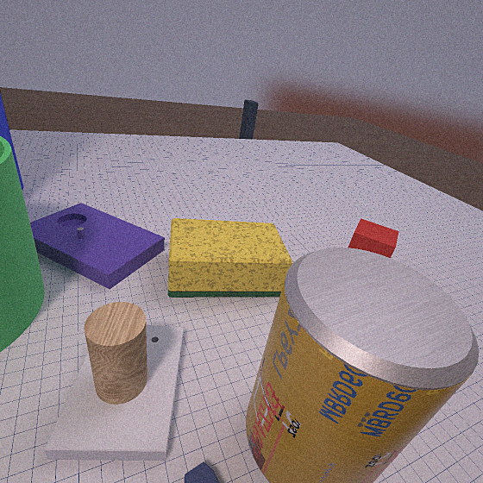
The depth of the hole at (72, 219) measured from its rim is 0.7cm.
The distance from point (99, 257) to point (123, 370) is 13.5cm.
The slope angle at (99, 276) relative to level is 89 deg.
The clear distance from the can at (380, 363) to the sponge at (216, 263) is 7.6cm.
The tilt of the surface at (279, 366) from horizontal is 90 deg.
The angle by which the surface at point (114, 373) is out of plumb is 0 deg.
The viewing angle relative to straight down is 58 deg.
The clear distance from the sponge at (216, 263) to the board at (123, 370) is 3.9cm.
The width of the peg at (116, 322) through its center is 2.9cm.
